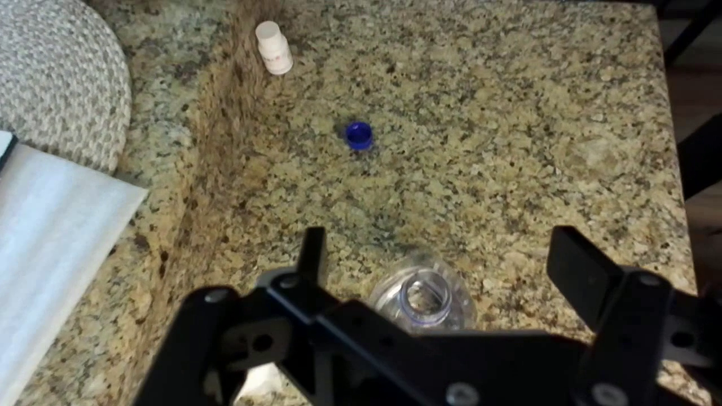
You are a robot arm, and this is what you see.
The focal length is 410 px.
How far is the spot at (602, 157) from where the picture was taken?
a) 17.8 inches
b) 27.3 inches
a
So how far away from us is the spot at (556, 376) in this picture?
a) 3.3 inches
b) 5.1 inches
a
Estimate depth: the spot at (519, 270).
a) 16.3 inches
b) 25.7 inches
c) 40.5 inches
a
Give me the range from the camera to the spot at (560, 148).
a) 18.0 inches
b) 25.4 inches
a
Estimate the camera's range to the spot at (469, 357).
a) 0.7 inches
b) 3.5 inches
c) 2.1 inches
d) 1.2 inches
b
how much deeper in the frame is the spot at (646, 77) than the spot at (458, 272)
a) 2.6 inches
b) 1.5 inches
a
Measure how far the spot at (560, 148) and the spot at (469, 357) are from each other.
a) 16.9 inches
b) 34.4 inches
a
